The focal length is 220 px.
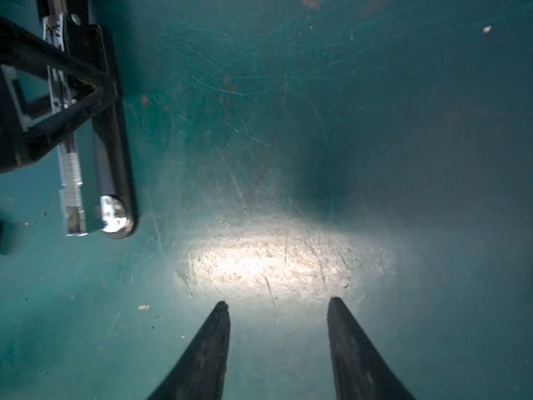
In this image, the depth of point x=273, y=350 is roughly 7.2 in.
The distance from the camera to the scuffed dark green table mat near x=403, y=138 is 5.2 in.
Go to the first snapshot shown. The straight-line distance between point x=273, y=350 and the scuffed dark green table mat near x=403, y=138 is 6.7 in.
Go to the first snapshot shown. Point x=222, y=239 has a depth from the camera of 6.9 in.
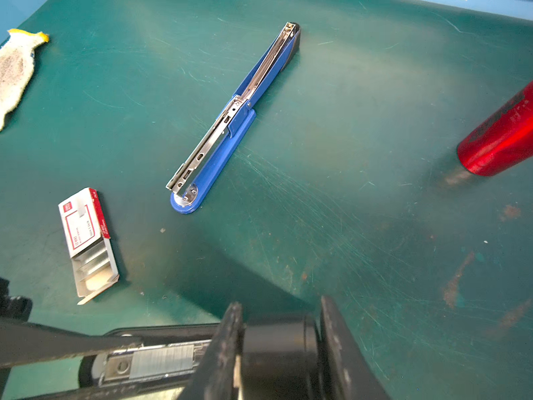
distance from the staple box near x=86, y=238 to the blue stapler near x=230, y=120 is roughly 8.1 in
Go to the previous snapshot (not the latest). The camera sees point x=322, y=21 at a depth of 5.1 in.
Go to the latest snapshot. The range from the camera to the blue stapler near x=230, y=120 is 10.4 in.
